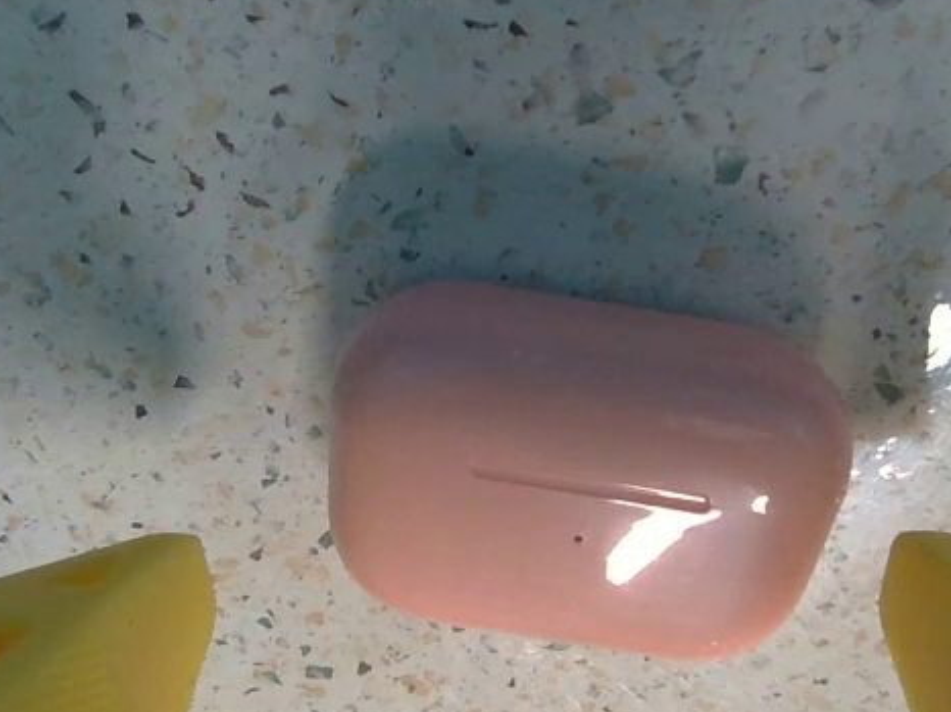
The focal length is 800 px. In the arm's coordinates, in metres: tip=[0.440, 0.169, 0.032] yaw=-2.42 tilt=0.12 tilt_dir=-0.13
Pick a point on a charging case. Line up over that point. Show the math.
Charging case: pixel (592, 476)
Spot straight below the gripper: (545, 574)
Error right in the image ≈ 0.005 m
Error up in the image ≈ 0.015 m
Image right, in the arm's axes = (cos(yaw), sin(yaw)) = (cos(-2.42), sin(-2.42)) = (-0.751, -0.661)
Image up, in the arm's axes = (-sin(yaw), cos(yaw)) = (0.661, -0.751)
Move = error right × image right + error up × image up = 0.005 × (-0.751, -0.661) + 0.015 × (0.661, -0.751) = (0.006, -0.015) m
Target = tip + move = (0.440, 0.169) + (0.006, -0.015) = (0.446, 0.154) m
Length of the move = √(0.006² + (-0.015)²) = 0.016 m
Lined up before the move (within 0.02 m)? 0.016 < 0.02, so yes
